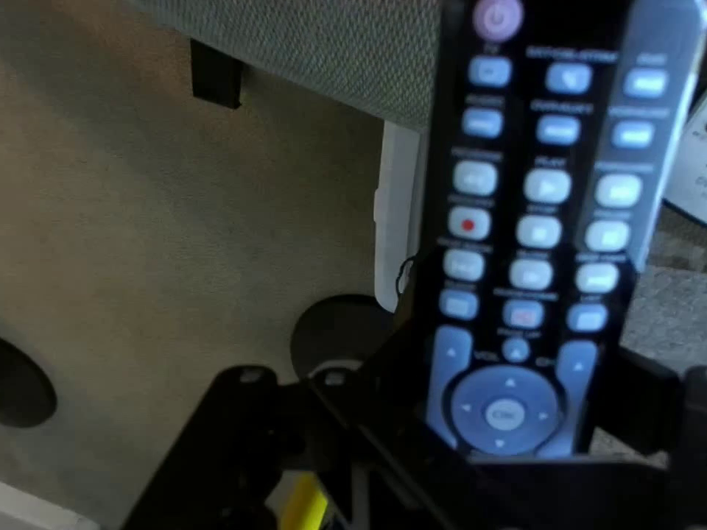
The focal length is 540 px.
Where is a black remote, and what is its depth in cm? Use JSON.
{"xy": [566, 74], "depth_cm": 10.0}
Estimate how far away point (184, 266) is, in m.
1.237
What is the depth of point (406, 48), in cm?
22.2
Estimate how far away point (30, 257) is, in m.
1.332
